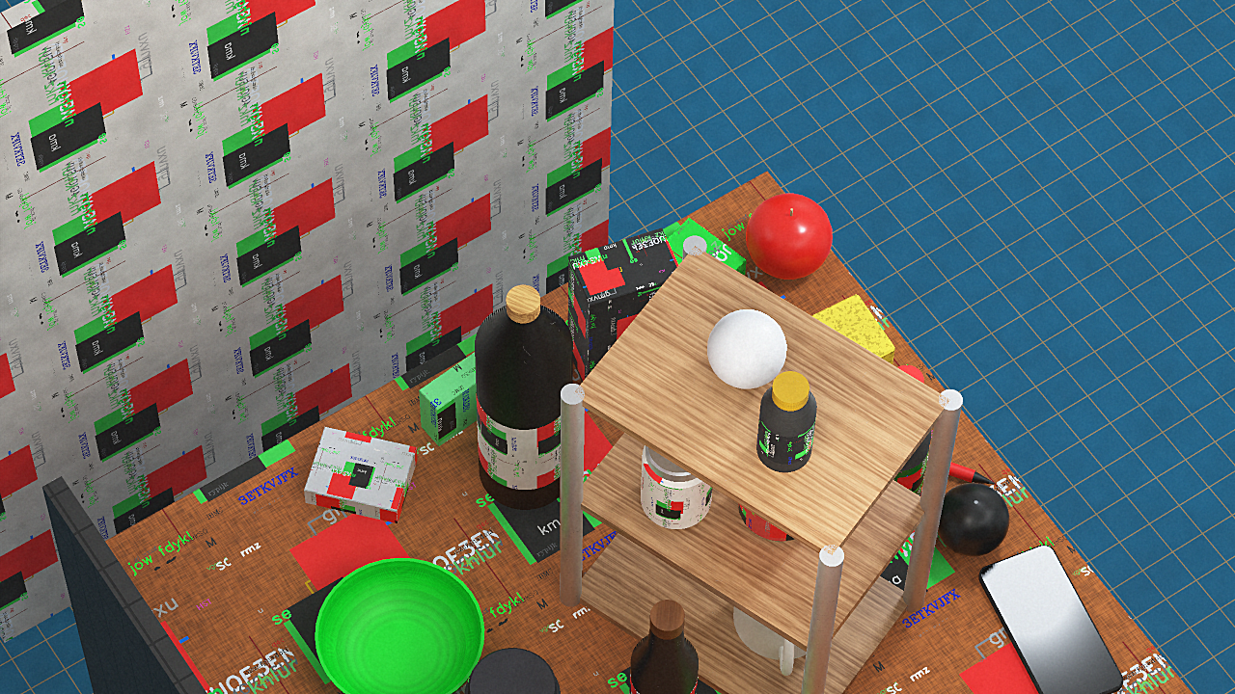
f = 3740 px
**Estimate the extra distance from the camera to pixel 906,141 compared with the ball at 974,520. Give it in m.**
Approximately 1.09 m

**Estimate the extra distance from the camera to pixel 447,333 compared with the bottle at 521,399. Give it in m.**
Approximately 0.90 m

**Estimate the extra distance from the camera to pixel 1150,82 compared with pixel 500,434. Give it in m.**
Approximately 1.18 m

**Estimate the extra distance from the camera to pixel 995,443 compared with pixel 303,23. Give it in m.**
Approximately 0.75 m

